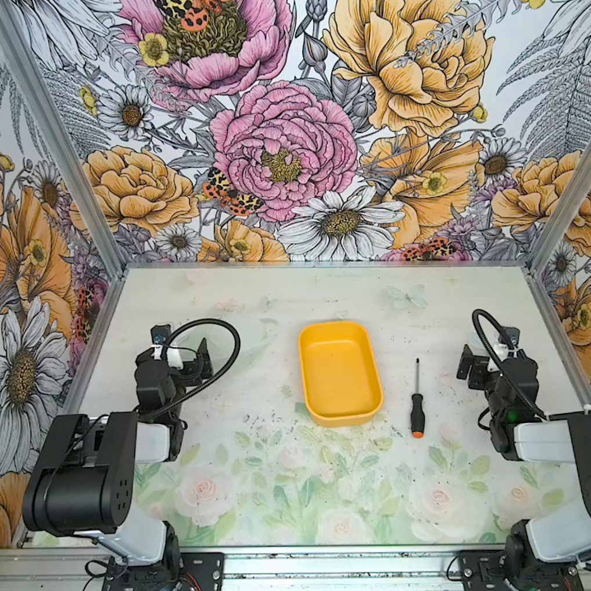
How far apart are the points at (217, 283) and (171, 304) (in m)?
0.137
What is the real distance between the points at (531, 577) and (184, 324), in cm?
70.1
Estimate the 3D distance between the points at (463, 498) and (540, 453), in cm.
25.6
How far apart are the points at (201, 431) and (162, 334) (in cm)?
25.3
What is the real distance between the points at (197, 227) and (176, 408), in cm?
57.6
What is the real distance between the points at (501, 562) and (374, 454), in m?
0.279
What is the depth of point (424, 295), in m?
1.171
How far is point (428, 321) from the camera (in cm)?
112.4
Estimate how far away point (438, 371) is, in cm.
102.9
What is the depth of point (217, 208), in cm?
113.6
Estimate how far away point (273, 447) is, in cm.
90.4
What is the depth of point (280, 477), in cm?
86.8
